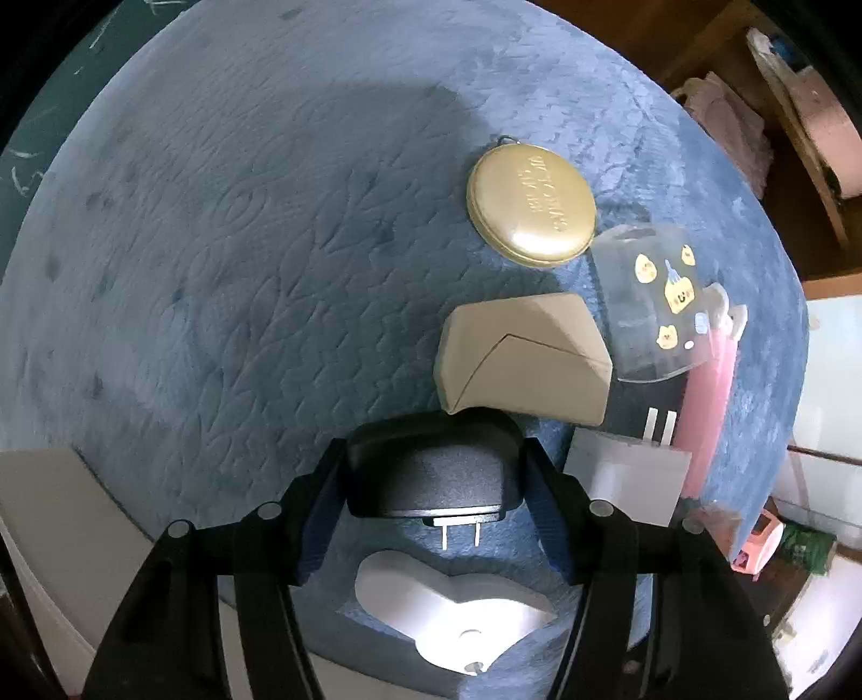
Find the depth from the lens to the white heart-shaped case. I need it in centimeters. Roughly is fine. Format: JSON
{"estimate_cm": 10}

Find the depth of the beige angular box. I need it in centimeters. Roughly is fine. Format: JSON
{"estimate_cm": 10}

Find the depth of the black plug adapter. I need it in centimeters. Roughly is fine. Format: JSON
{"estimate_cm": 10}

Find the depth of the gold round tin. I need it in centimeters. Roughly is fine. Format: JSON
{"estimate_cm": 11}

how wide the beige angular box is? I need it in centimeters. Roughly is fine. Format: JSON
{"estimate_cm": 4}

